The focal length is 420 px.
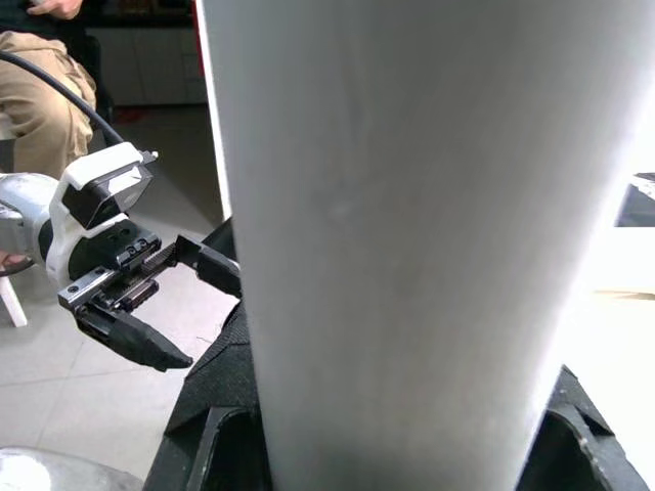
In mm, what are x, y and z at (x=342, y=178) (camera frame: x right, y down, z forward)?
(2, -10, 63)

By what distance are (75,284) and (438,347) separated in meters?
0.254

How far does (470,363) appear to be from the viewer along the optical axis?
0.069m

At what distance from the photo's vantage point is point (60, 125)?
1162 mm

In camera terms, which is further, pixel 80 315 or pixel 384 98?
pixel 80 315

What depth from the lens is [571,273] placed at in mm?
67

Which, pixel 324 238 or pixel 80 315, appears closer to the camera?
pixel 324 238

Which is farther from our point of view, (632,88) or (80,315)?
(80,315)

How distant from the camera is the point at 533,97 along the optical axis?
0.190 ft

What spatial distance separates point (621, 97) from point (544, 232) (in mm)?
22

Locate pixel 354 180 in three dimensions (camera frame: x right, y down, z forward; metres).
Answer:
(0.004, -0.009, 0.063)

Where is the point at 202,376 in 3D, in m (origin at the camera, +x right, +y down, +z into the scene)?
(-0.022, 0.024, 0.072)

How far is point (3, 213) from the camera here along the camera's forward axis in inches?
10.74

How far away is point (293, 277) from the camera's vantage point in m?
0.072

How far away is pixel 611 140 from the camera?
2.42 inches

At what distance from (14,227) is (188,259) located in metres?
0.112

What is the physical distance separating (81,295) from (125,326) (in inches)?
1.30

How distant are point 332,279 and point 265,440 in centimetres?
3.1

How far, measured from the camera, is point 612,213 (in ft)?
0.224

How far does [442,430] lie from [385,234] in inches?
1.51

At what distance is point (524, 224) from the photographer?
0.062 metres
